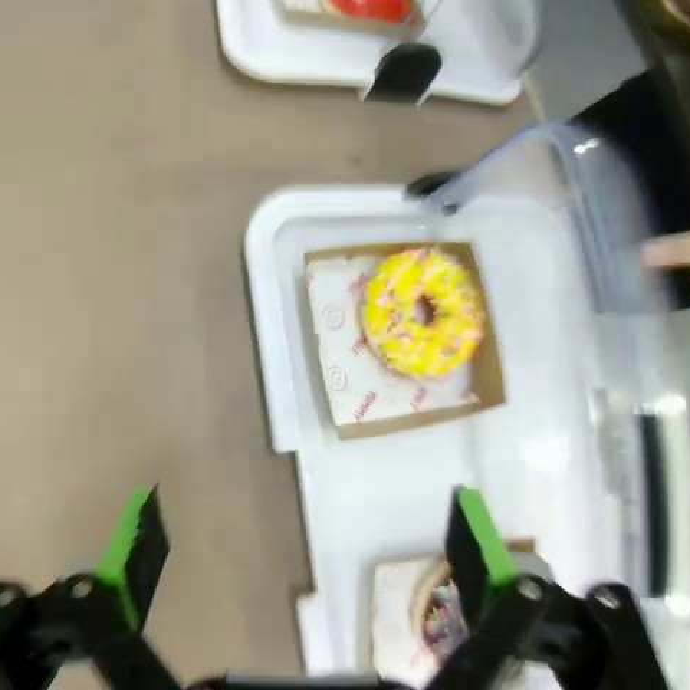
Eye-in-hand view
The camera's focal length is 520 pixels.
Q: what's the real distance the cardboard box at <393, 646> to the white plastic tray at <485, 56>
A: 562 mm
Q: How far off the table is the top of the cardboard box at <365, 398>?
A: 28 mm
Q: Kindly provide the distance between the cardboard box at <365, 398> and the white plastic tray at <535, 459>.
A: 168 mm
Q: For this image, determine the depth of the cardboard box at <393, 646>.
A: 341 mm
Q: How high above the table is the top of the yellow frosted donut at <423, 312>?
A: 40 mm
